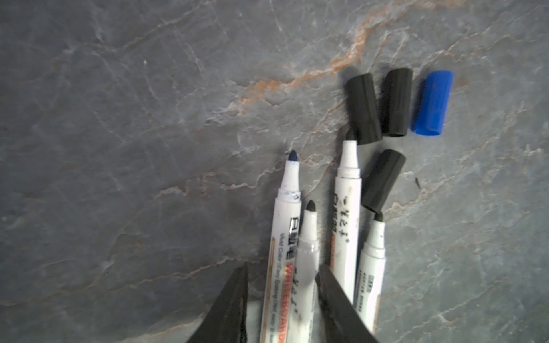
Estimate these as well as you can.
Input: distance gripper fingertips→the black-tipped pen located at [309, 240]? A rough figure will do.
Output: 1 inch.
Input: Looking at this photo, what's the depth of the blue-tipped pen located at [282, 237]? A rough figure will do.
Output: 4 inches.
